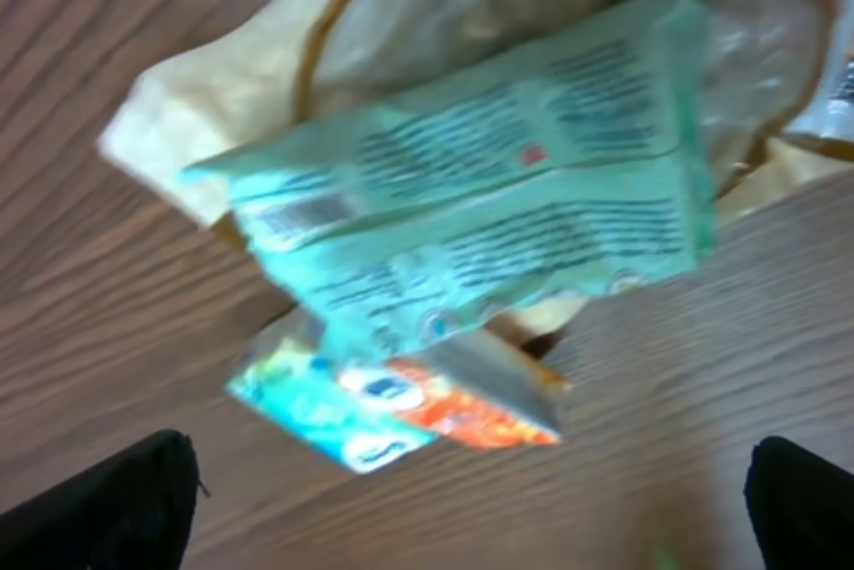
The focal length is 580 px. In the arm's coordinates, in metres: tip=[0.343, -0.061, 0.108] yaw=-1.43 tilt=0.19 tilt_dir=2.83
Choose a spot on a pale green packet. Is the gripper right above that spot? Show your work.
Pale green packet: pixel (503, 192)
Where the gripper would land: (497, 250)
Offset right in the image ≈ 0.001 m
Offset up in the image ≈ 0.017 m
Image right, in the arm's axes = (cos(yaw), sin(yaw)) = (cos(-1.43), sin(-1.43)) = (0.140, -0.990)
Image up, in the arm's axes = (-sin(yaw), cos(yaw)) = (0.990, 0.140)
Move = offset right × image right + offset up × image up = 0.001 × (0.140, -0.990) + 0.017 × (0.990, 0.140) = (0.017, 0.001) m
Target = tip + move = (0.343, -0.061) + (0.017, 0.001) = (0.360, -0.060) m
Distance to move = √(0.017² + 0.001²) = 0.017 m
Lined up (within 0.02 m)? 0.017 < 0.02, so yes
